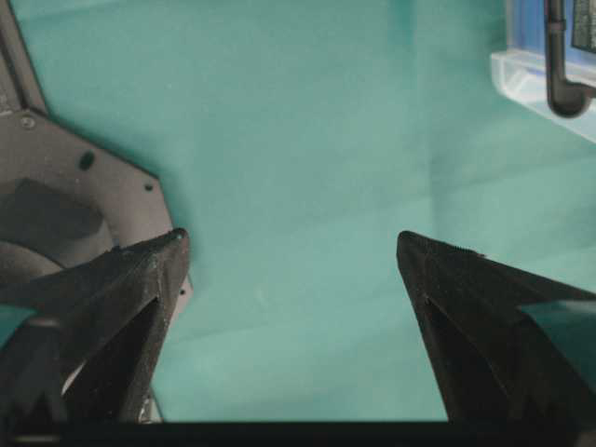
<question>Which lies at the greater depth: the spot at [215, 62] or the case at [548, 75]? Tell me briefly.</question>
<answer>I think the spot at [215, 62].</answer>
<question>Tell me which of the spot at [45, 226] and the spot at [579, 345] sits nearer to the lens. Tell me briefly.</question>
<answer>The spot at [579, 345] is closer to the camera.</answer>
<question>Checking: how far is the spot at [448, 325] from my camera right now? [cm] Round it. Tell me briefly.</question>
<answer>14 cm, roughly.</answer>
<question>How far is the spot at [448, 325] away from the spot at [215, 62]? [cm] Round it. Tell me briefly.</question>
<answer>It's about 27 cm.</answer>
